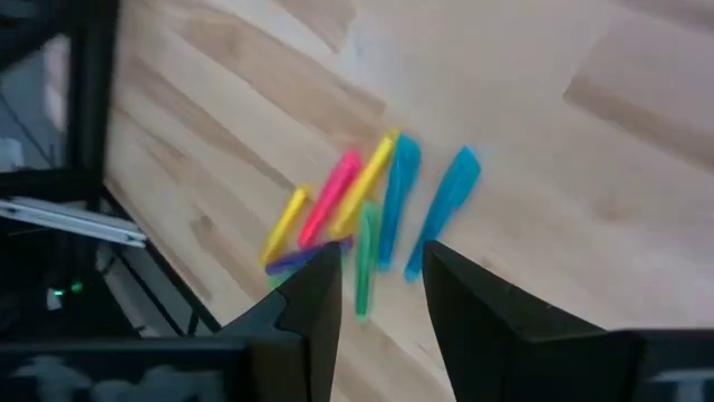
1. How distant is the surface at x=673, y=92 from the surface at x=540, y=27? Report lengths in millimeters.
My estimate is 60 mm.
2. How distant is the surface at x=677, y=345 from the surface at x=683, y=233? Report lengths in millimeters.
My estimate is 155 mm.
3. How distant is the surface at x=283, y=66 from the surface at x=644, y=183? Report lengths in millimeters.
My estimate is 222 mm.
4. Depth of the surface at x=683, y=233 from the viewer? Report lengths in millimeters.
Estimated at 150 mm.
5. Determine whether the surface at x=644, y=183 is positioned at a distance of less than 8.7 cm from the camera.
No
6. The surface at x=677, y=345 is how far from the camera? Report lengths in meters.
Somewhere near 0.036 m.
